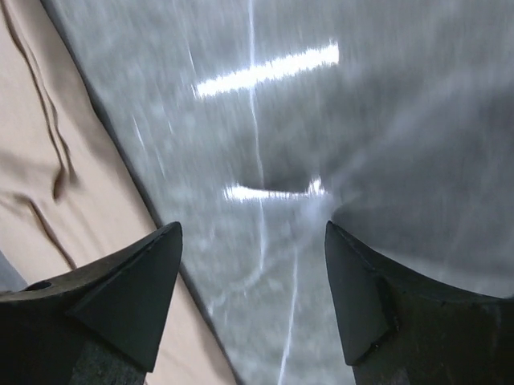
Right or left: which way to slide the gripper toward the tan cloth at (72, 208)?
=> left
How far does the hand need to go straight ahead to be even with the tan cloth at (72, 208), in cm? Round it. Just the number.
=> 6
